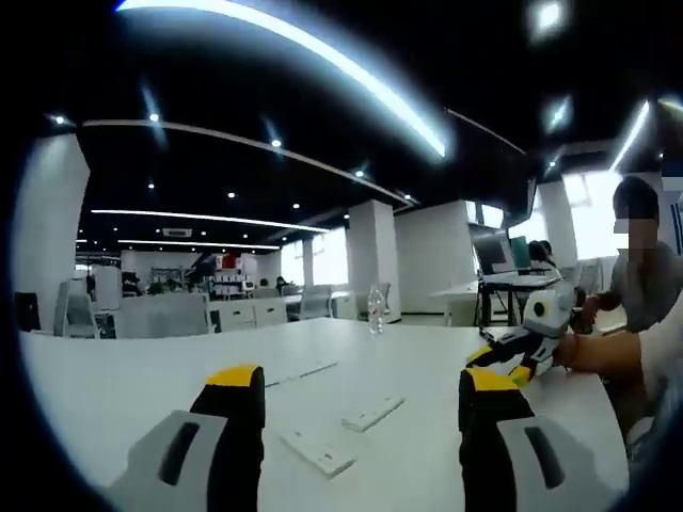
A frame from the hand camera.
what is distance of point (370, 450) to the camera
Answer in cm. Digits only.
20.0
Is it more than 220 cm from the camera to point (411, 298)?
Yes
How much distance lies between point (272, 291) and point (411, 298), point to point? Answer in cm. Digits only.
317.6
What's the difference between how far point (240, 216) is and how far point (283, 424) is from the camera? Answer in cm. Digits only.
443.4
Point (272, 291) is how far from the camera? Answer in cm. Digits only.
392.5
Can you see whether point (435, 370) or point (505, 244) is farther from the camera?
point (505, 244)
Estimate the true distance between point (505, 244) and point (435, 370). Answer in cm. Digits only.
80.4
